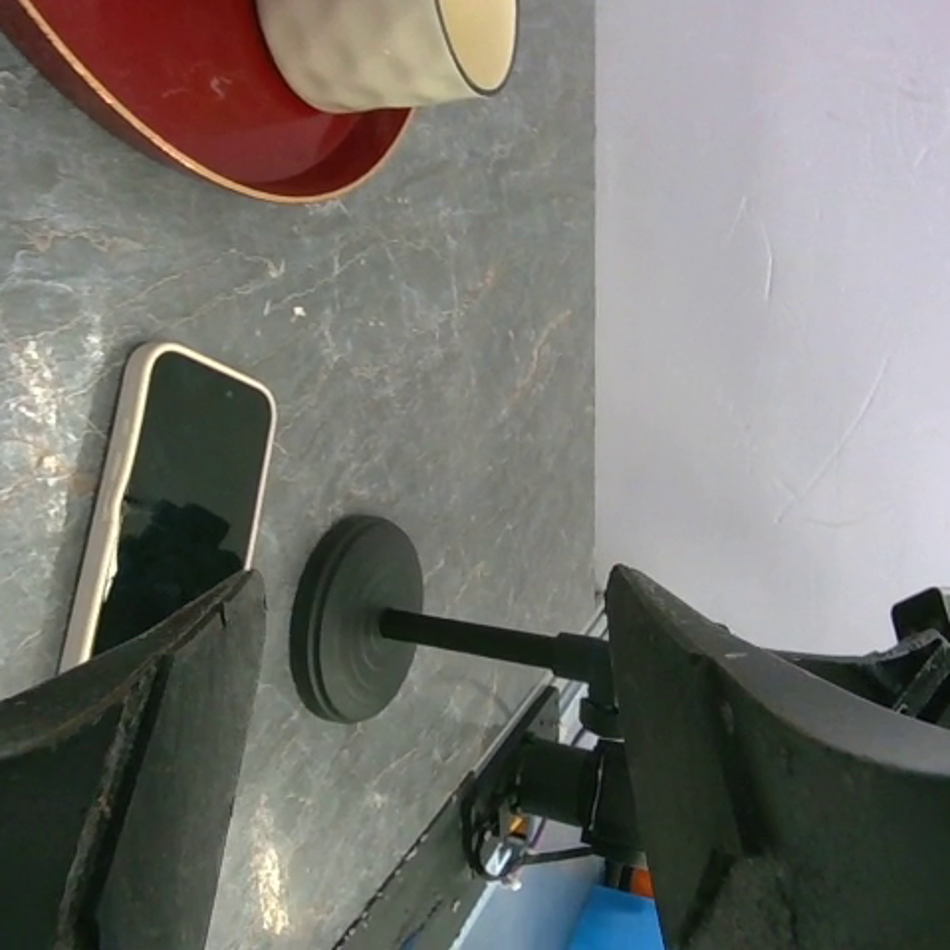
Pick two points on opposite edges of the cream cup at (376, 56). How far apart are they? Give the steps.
True size ≈ 10.5 cm
Endpoints: (272, 56), (512, 56)
Size in the image = 512 - 272 = 240 px
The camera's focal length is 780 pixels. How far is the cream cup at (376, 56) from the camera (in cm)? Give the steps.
Depth = focal length × true size / size in the image = 780 × 10.5 / 240 = 34.1 cm
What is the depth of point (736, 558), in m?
0.842
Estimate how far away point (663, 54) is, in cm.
75.9
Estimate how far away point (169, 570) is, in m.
0.293
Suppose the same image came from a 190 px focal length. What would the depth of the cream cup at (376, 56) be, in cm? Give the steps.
Depth = focal length × true size / size in the image = 190 × 10.5 / 240 = 8.3 cm
